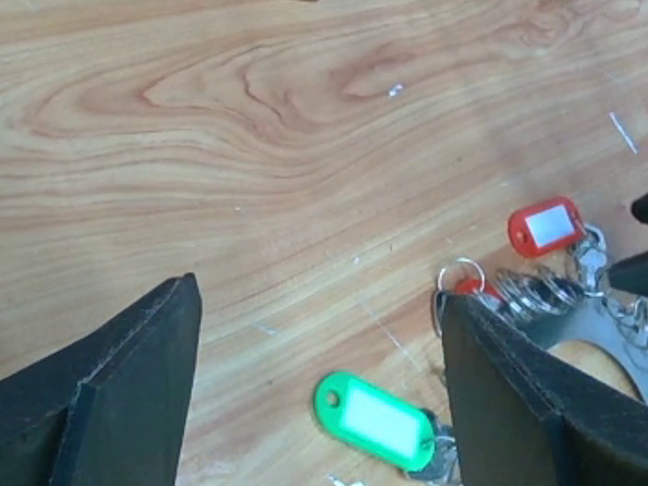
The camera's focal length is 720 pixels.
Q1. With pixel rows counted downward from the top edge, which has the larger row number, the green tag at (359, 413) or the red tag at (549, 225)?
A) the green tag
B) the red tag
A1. A

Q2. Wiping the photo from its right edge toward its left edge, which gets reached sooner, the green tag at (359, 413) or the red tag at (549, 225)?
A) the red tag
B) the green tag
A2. A

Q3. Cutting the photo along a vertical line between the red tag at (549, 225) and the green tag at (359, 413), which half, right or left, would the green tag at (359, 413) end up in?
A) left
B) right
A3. A

